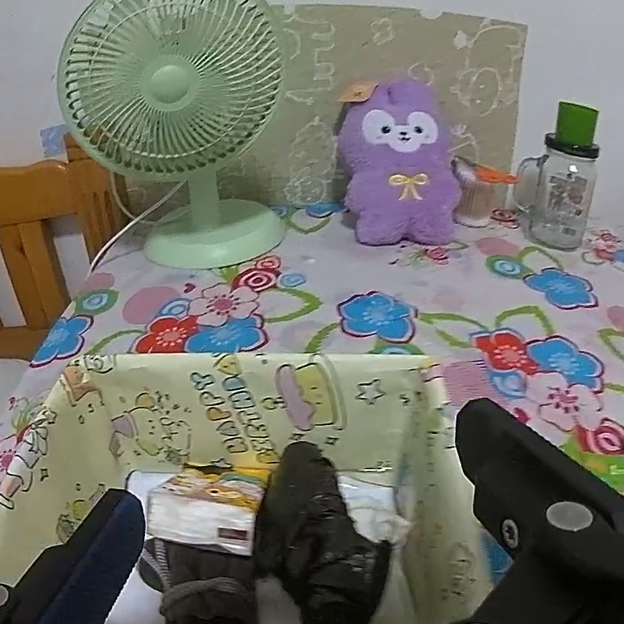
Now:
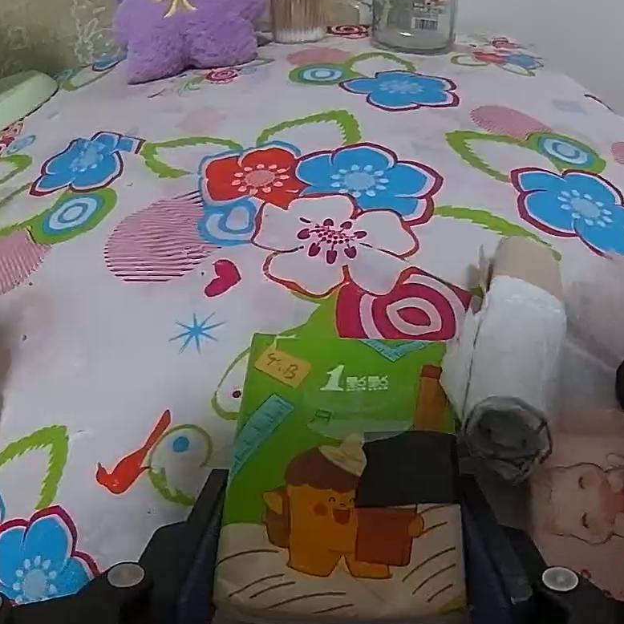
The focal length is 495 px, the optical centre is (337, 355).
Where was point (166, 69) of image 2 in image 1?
[393, 239]
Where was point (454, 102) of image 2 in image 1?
[595, 302]
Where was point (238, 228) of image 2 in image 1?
[515, 388]
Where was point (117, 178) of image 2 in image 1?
[414, 337]
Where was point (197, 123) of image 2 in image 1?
[447, 302]
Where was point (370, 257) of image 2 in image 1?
[584, 411]
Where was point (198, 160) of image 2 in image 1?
[467, 334]
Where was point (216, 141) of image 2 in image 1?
[469, 320]
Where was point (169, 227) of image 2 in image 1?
[474, 382]
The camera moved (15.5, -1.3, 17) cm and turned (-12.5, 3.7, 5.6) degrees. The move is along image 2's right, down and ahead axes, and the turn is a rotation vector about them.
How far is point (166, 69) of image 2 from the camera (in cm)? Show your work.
Same point in image 1: (393, 239)
Lens distortion: too large to triangulate
Estimated depth: about 35.0 cm
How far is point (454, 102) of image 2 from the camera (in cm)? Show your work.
Same point in image 1: (595, 302)
Lens distortion: too large to triangulate
Estimated depth: about 29.7 cm
